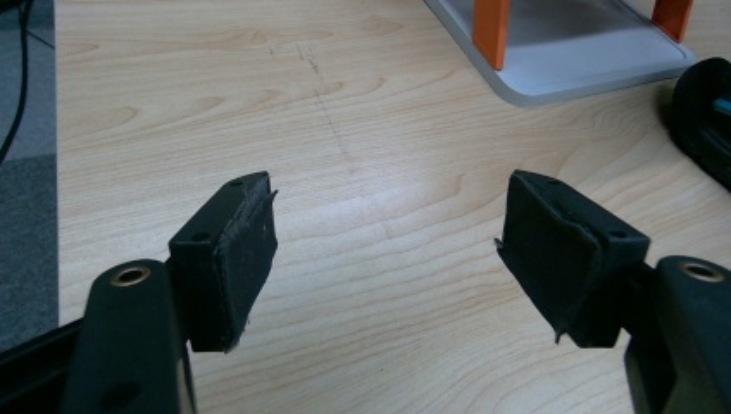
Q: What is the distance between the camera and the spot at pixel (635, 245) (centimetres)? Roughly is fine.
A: Looks like 7cm.
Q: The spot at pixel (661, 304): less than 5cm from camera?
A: no
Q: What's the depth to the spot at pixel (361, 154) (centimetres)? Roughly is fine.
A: The camera is 24cm from the spot at pixel (361, 154).
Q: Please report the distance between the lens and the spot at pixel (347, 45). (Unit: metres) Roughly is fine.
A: The spot at pixel (347, 45) sits about 0.30m away.
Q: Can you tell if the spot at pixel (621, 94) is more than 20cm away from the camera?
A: yes
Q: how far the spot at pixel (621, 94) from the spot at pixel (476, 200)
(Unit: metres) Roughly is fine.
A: It's about 0.21m.
